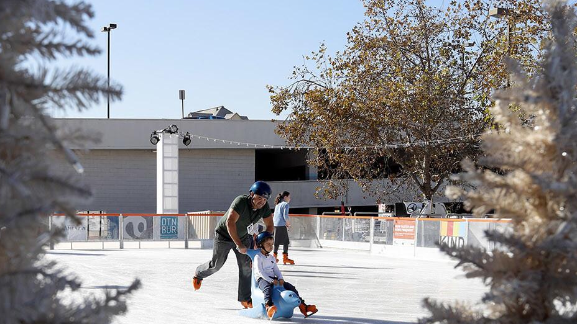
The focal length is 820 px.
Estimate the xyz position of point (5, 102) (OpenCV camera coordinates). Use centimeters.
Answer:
(-44, -9, 128)

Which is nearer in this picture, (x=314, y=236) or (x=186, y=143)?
(x=314, y=236)

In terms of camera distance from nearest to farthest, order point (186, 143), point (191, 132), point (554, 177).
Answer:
1. point (554, 177)
2. point (186, 143)
3. point (191, 132)

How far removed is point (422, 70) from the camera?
36.1 meters

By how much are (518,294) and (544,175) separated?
0.26 m

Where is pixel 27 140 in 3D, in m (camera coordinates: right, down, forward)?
(-0.42, -0.03, 1.31)

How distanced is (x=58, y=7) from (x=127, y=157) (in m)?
47.6

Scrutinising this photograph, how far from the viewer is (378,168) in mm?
42213

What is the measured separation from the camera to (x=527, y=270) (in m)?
1.75

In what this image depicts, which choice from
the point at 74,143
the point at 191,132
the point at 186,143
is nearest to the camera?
the point at 74,143

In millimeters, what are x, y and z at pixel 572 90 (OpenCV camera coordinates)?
(594, -149, 1724)

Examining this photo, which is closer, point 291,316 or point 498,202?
point 498,202

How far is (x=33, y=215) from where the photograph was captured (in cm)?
131

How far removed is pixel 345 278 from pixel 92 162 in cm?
3251

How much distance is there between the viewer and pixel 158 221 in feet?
94.0

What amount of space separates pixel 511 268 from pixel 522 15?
85.2ft

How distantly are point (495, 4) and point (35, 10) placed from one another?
3518 centimetres

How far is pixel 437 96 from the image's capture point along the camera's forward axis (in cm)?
3524

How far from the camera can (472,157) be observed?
38.9 m

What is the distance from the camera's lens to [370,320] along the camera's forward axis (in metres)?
10.1

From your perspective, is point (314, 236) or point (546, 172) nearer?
point (546, 172)

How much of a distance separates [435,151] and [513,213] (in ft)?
114

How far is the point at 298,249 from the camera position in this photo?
27.9 meters
